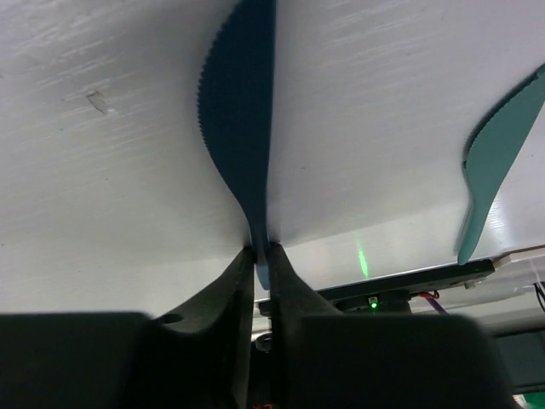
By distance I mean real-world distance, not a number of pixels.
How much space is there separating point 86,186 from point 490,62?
0.312 ft

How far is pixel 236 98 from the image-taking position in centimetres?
6.5

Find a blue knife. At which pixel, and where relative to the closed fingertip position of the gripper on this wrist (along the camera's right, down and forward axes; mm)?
(243, 111), offset (-1, -39, -81)

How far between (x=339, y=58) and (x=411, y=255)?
19.3 centimetres

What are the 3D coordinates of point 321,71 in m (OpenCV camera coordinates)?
(0.009, -0.026, 0.063)

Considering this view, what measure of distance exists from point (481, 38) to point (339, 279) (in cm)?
21.5

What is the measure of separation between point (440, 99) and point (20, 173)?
0.096 m

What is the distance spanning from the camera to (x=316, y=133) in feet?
0.265

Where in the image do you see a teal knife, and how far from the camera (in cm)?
(498,149), 10.4 cm

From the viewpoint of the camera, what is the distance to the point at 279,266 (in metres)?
0.112

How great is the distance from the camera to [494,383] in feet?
0.101

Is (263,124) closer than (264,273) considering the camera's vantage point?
Yes

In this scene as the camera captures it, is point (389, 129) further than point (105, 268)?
No

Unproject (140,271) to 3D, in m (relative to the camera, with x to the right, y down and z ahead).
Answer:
(-0.061, 0.029, 0.152)

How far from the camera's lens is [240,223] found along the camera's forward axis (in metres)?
0.122

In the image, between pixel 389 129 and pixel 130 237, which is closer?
pixel 389 129

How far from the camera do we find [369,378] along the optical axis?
0.030m

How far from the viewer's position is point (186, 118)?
67mm

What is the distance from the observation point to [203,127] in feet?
0.233
